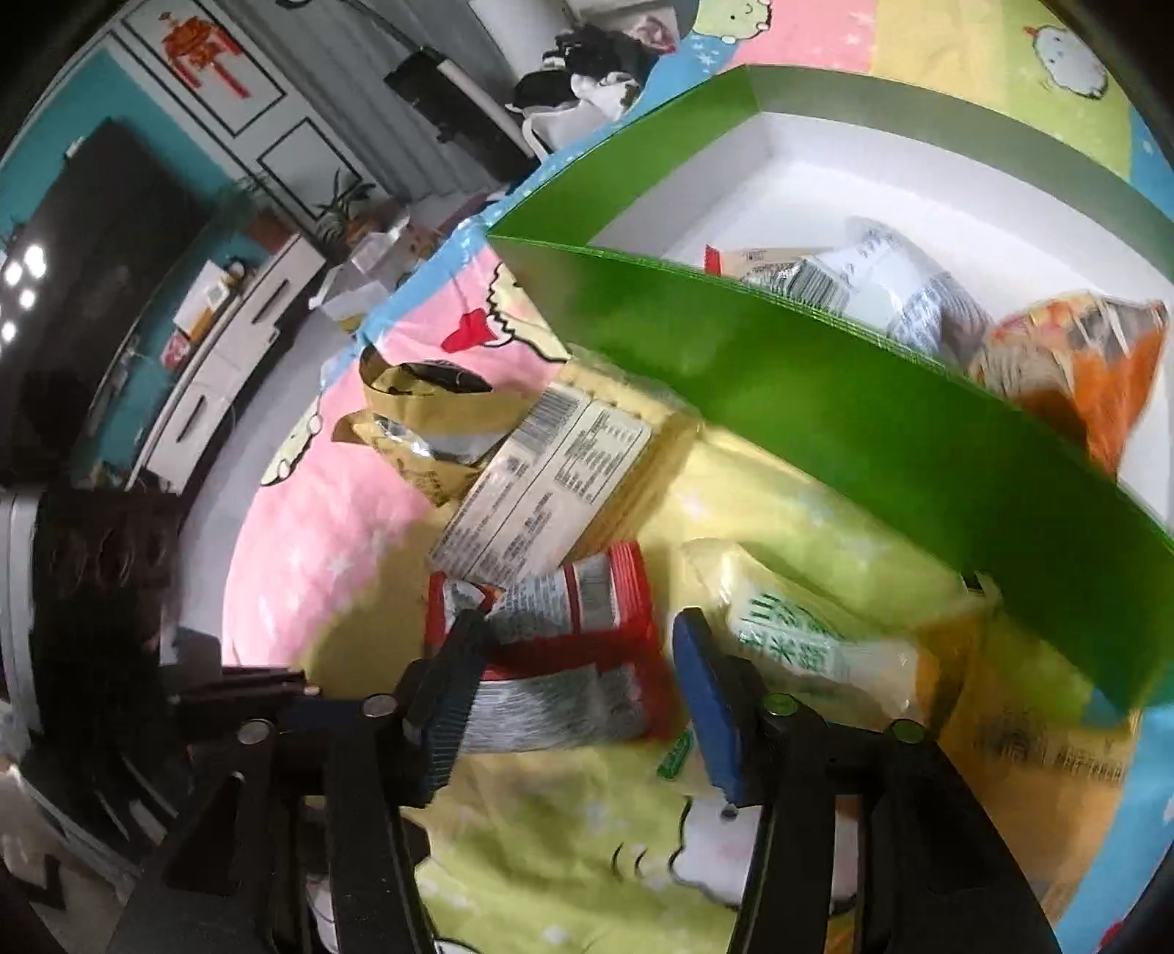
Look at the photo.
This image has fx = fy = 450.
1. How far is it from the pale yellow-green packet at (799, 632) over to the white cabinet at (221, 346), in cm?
205cm
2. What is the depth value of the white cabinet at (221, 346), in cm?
131cm
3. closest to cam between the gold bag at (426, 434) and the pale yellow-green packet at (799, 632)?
the pale yellow-green packet
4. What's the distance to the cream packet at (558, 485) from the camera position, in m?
0.15m
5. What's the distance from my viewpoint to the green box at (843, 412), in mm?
91mm
